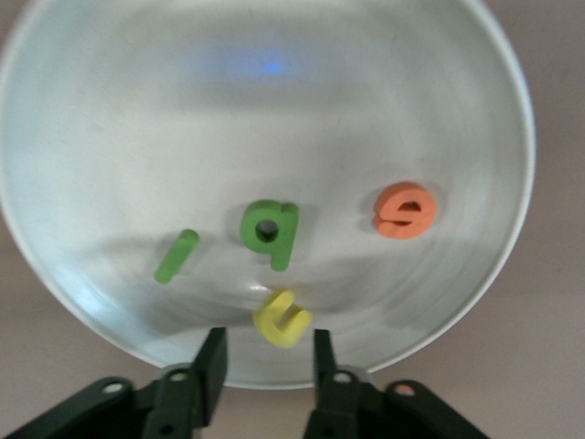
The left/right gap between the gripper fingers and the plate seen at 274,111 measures 3 mm right.
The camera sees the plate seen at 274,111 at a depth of 136 mm.
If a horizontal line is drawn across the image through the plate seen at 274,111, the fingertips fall below it.
